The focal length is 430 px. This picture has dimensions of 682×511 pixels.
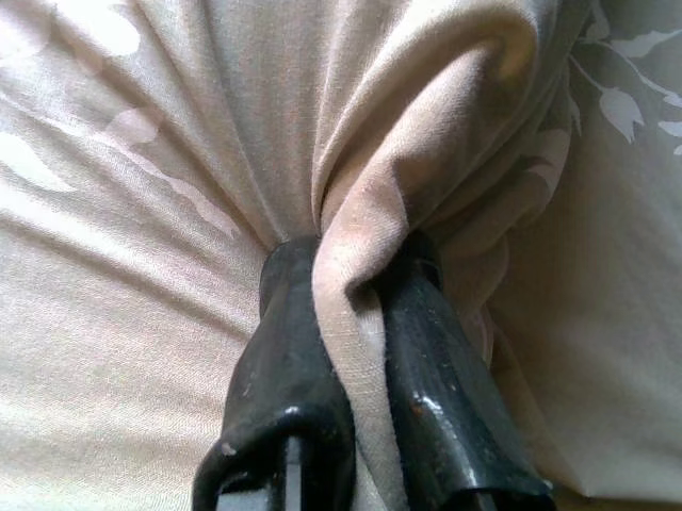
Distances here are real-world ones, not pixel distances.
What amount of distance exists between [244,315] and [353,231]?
0.145 ft

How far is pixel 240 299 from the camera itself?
3.75 inches

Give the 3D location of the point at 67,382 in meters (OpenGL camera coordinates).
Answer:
(-0.056, -0.028, -0.089)

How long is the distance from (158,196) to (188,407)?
0.046 meters

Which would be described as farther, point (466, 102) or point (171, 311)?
point (171, 311)

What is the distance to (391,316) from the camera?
61mm

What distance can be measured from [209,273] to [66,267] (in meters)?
0.031

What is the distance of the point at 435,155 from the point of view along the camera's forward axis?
0.064 meters

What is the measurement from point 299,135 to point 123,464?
0.247 ft

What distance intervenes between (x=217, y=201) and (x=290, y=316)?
4.1cm

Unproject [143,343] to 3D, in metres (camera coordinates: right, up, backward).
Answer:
(-0.042, -0.020, -0.092)

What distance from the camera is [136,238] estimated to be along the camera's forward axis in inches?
3.67

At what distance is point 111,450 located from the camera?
0.284ft

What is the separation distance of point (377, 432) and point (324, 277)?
0.022m

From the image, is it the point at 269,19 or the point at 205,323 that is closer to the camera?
the point at 269,19

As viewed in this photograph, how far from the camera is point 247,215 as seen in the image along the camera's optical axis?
0.294 feet

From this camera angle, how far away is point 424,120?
0.063m

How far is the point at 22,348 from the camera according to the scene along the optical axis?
88mm

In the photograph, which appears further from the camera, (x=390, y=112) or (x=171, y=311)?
(x=171, y=311)

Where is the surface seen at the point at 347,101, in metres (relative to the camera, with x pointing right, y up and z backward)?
(0.002, 0.025, -0.071)

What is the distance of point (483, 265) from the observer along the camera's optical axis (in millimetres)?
114
